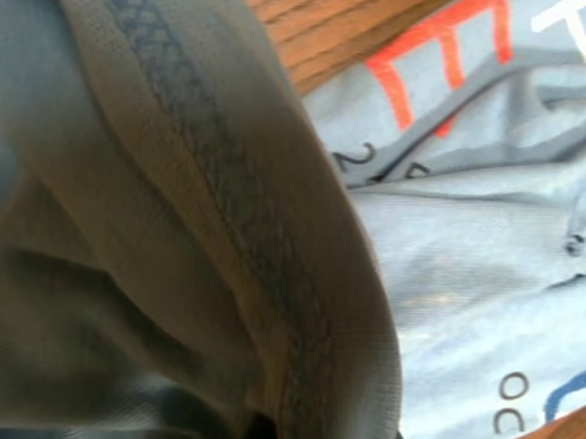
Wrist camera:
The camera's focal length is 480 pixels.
How far away from the viewer does the point at <536, 433> sit?

8.6 inches

How far away from the viewer does the point at <82, 167> sit?

4.8 inches

How far away from the viewer does the point at <574, 351> sit?

7.5 inches

How far away from the viewer does the point at <315, 76> sit?

6.7 inches

How far away from the viewer does the point at <520, 201> sit?

6.4 inches

How far away from the viewer does the point at <289, 430> sit?

2.7 inches

